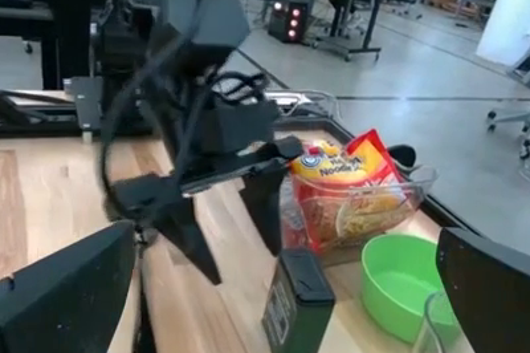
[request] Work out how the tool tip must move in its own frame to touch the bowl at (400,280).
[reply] 0.148m right, 0.213m down and 0.290m forward from the fingertips.
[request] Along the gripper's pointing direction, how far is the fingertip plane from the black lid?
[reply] 0.196m.
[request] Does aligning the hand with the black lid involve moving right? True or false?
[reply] true
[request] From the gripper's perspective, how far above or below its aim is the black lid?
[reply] Go 0.128m down.
